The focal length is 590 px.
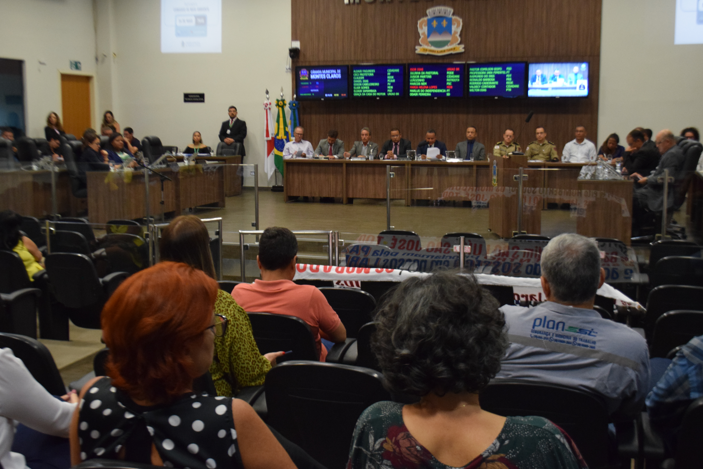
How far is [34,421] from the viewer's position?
151 centimetres

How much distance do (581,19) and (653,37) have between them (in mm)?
1180

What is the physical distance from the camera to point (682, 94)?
9.62m

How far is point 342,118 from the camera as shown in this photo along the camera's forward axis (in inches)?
439

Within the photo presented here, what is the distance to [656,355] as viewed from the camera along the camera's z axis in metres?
2.60

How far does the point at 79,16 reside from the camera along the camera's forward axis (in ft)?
39.5

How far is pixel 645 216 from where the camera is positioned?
5867 millimetres

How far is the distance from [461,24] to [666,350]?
28.9 feet

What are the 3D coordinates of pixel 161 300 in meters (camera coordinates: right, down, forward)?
(-0.37, 0.13, 1.15)

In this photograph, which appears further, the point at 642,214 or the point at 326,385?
the point at 642,214

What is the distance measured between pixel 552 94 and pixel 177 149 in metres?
7.36

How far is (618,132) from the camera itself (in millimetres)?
9902

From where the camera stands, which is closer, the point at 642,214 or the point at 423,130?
the point at 642,214

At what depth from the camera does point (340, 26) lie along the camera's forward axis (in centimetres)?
1095

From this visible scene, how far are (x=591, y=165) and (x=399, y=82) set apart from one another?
5.03m

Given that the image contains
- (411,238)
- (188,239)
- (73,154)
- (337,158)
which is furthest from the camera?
(337,158)

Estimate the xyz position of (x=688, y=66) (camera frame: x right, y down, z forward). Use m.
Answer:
(5.46, -2.73, 9.56)

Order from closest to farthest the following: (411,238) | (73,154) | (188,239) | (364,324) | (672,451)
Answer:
1. (672,451)
2. (188,239)
3. (364,324)
4. (411,238)
5. (73,154)

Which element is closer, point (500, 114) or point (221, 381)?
point (221, 381)

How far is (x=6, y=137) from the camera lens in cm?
981

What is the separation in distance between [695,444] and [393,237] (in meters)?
3.49

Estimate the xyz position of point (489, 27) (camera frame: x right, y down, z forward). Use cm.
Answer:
(238, -357, 1020)

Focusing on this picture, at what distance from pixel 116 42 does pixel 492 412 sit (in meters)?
13.0
